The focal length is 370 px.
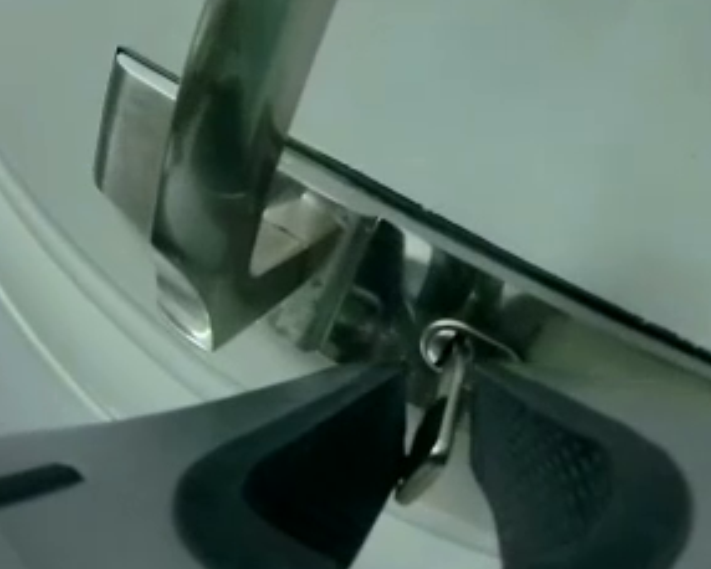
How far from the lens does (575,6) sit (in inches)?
2.96

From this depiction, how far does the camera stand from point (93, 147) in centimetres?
18.2

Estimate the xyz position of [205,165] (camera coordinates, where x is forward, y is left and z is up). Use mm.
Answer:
(68, 29, 21)

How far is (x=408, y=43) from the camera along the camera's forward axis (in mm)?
99

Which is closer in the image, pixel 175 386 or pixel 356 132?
pixel 356 132

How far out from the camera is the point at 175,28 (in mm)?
133

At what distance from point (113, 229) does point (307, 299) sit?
0.132 m

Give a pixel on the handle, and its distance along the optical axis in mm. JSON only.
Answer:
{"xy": [262, 21], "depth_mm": 54}

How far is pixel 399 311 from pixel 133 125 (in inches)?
5.46

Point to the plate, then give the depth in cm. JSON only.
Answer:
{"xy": [635, 329], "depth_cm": 10.6}

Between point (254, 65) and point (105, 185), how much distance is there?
158mm

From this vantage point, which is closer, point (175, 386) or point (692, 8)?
point (692, 8)

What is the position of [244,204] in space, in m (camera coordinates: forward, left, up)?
(0.079, 0.024, 0.016)

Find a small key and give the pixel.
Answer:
[431,426]

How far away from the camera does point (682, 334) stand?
0.334 feet

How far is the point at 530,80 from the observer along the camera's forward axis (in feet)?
0.296

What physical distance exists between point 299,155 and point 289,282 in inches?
1.72

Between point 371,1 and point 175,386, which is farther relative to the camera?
point 175,386

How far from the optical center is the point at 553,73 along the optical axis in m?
0.087

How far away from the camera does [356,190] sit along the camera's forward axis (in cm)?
12.1
